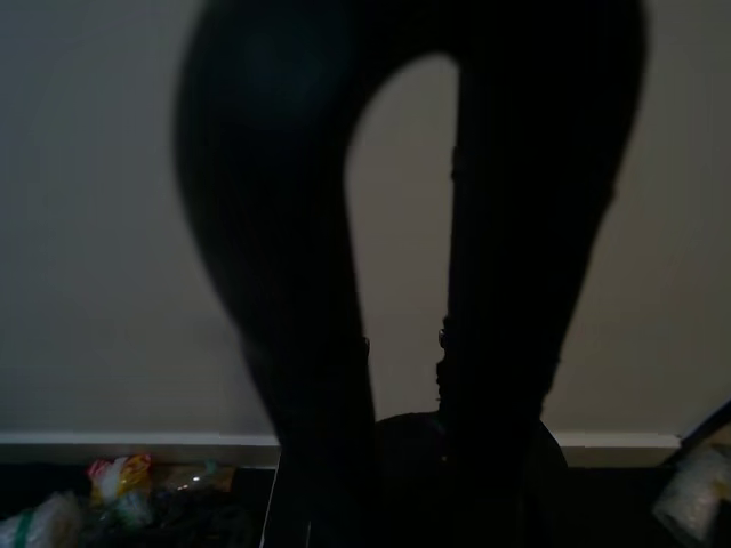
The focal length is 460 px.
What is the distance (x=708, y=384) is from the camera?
55.7cm

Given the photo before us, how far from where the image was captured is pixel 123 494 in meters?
0.65

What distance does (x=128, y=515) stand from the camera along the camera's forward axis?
63.2 centimetres

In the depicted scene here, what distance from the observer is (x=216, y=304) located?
44.9cm

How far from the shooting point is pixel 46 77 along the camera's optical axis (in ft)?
0.95

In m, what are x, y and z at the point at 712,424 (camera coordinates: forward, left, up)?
(0.619, -0.475, -0.210)

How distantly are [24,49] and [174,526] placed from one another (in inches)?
23.81

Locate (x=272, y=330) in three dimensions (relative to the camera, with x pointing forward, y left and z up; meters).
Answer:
(0.095, 0.018, -0.013)

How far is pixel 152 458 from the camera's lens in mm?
692

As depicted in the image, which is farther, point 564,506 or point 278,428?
point 278,428

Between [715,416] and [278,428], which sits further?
[715,416]

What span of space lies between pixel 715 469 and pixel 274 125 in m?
0.81

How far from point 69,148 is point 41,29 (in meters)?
0.08

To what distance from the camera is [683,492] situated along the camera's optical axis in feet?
2.14

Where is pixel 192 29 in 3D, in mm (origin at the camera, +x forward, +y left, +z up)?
(269, 98, 140)

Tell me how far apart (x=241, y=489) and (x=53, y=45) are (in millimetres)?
625

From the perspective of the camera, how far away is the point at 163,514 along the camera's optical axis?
0.65 metres

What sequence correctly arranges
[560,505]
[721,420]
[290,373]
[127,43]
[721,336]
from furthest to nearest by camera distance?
[721,420] → [721,336] → [127,43] → [290,373] → [560,505]

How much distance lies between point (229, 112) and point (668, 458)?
0.81m

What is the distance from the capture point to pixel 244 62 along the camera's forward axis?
5.32 inches

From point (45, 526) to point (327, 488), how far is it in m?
0.74

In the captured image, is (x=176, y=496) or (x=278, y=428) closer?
(x=278, y=428)

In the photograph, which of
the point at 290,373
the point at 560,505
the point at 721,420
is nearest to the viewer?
the point at 560,505
